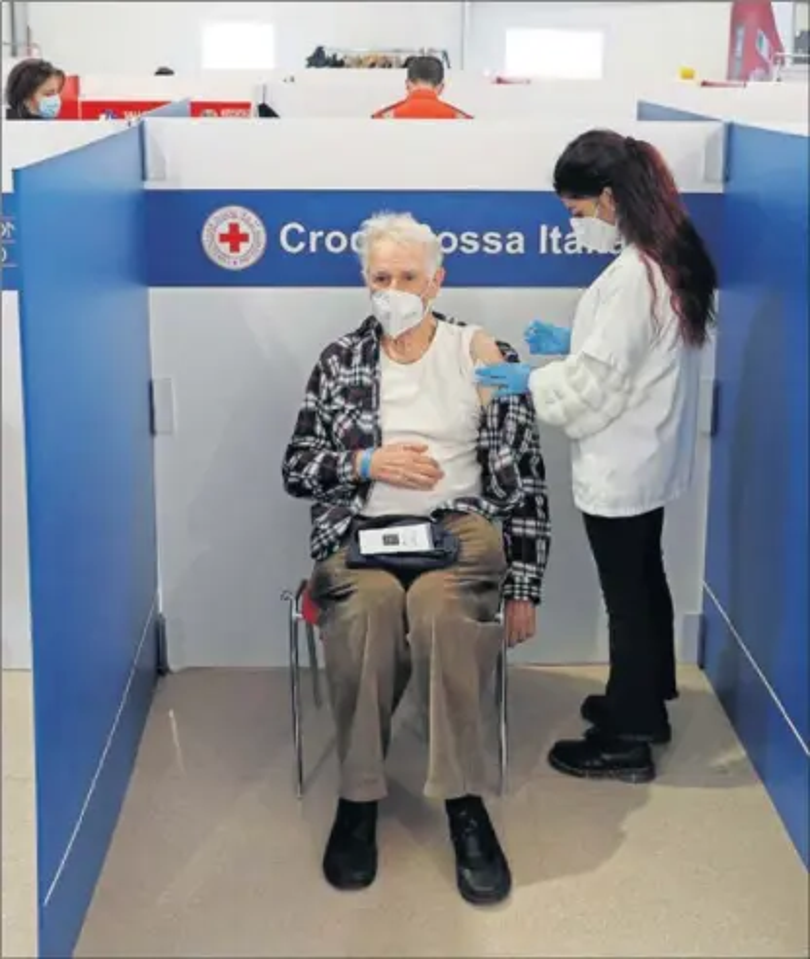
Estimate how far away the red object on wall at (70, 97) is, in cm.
677.3
